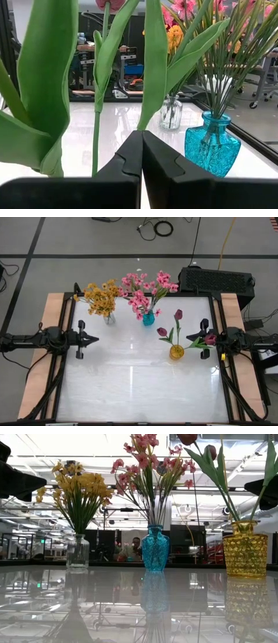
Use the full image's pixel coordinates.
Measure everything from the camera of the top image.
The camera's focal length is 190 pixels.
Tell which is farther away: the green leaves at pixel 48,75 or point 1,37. point 1,37
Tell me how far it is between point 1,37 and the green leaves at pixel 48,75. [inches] ~28.6 in
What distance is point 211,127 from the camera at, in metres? ~0.317 m
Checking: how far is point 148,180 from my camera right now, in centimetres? ~8.4 cm
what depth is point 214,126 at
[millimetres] ~314 mm
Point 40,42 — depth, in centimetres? ~6.6 cm
